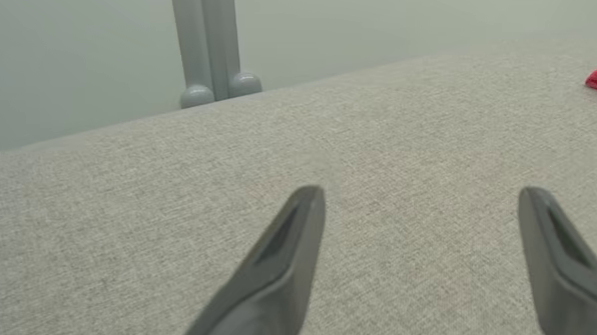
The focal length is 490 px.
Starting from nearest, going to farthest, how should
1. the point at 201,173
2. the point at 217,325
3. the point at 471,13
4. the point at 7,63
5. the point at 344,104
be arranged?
the point at 217,325
the point at 201,173
the point at 344,104
the point at 7,63
the point at 471,13

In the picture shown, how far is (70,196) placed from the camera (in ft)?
0.803

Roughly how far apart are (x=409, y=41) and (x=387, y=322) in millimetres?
681

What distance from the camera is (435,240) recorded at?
20.3 cm

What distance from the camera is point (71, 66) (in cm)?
56.6

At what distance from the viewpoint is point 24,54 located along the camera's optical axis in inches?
21.24

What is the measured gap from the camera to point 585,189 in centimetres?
23.1

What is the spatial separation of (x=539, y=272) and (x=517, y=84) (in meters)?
0.303

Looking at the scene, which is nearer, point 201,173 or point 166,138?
point 201,173

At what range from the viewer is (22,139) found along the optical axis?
0.578 m

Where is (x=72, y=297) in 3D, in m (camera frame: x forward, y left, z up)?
(0.189, 0.078, -0.046)

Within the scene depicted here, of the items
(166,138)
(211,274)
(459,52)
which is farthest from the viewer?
(459,52)

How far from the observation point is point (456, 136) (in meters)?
0.277

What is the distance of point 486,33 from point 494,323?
31.60 inches

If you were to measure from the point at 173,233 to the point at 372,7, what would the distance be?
23.05 inches

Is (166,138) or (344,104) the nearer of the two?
(166,138)

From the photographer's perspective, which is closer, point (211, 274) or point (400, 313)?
point (400, 313)

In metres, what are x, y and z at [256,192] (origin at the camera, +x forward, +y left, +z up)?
(0.237, 0.018, -0.012)

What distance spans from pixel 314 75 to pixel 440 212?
0.532m

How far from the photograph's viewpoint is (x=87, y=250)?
0.691 ft

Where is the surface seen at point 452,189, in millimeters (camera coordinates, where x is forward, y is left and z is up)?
(233, -76, -11)

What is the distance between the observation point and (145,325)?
0.176m

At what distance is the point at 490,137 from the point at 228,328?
24.1 centimetres
